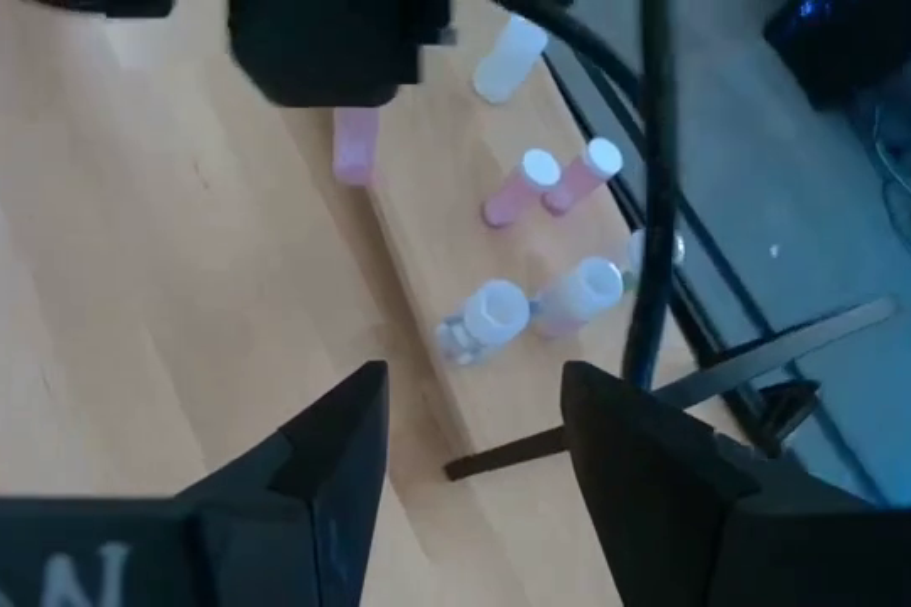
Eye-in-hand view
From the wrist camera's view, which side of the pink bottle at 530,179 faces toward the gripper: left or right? left
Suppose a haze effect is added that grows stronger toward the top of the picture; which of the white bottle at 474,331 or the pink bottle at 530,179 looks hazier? the pink bottle
